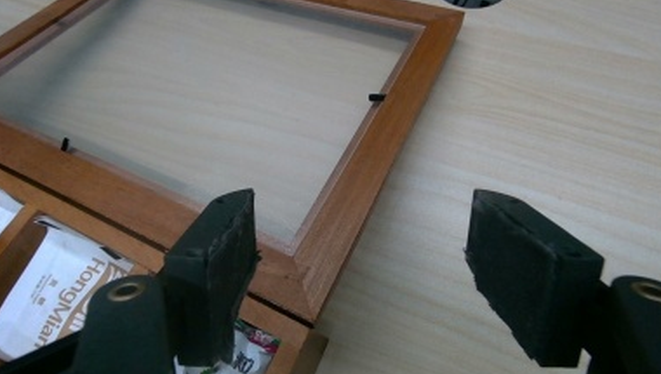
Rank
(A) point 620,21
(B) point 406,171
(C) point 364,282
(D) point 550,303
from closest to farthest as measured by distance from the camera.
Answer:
(D) point 550,303
(C) point 364,282
(B) point 406,171
(A) point 620,21

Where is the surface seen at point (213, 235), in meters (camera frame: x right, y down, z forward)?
(-0.023, 0.009, 0.073)

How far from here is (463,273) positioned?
174mm

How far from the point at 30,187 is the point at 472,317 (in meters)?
0.201

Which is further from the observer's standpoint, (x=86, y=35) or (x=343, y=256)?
(x=86, y=35)

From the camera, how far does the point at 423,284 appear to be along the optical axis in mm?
175

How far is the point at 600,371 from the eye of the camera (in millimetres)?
63

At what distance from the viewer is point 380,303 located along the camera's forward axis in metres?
0.174

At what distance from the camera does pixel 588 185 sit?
0.184 metres

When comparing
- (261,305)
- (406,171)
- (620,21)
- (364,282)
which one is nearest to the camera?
(261,305)

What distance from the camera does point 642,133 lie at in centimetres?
19.1

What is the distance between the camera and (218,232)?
74 millimetres

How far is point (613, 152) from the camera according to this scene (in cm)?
18.9

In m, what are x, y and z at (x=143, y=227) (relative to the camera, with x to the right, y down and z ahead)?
(-0.074, 0.016, 0.148)

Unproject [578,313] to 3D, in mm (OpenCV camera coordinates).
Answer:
(44, 23, 67)

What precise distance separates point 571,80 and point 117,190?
0.239m

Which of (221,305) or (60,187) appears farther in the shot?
(60,187)

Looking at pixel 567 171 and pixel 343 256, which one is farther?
pixel 567 171

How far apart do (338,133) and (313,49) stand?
6.7cm

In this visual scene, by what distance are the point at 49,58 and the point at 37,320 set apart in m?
0.216

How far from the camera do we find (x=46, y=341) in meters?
0.143

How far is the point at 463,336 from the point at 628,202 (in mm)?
102

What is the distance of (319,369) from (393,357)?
0.033m
